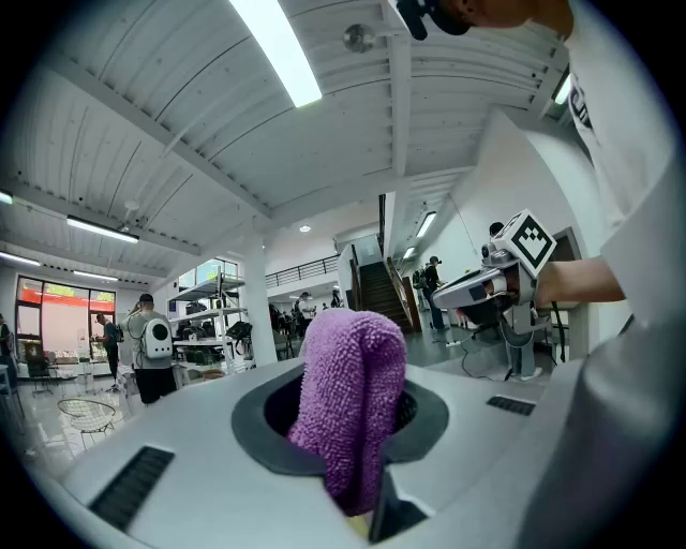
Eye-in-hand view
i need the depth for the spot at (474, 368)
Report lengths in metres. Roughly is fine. 1.4
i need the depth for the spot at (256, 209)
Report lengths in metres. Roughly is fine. 2.0
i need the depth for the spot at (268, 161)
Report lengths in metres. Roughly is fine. 1.5
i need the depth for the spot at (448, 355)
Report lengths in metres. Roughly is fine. 1.7
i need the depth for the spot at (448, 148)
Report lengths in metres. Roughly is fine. 1.6
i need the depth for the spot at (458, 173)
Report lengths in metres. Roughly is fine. 2.1
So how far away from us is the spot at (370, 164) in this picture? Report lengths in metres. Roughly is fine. 1.9
